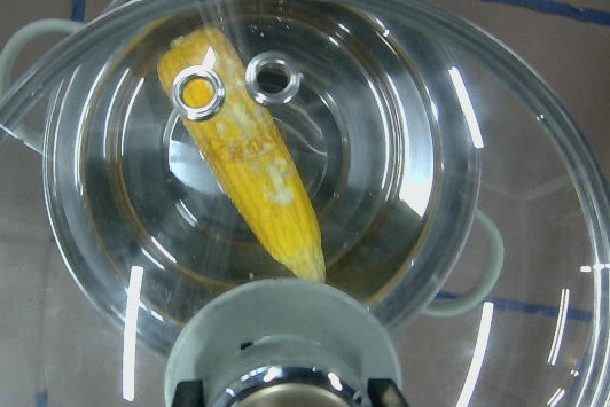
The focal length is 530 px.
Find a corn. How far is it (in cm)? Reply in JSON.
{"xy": [239, 141], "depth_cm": 24.6}
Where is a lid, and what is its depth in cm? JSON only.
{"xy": [40, 347], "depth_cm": 40.8}
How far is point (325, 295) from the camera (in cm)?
15.5
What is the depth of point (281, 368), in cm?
13.2
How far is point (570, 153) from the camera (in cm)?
18.2
